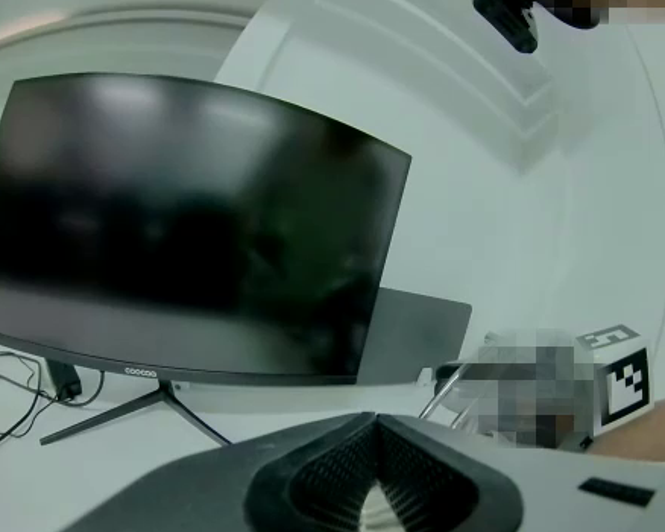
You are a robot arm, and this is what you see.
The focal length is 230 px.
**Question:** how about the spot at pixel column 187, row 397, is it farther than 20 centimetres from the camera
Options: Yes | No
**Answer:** Yes

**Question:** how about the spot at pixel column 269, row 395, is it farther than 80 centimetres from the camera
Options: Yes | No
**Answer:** No

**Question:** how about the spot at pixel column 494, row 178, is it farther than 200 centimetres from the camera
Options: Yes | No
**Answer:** No

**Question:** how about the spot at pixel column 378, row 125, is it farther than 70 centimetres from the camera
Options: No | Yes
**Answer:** No

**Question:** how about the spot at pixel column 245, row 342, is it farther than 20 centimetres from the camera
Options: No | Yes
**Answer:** Yes

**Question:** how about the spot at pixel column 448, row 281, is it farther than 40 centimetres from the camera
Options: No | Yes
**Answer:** Yes

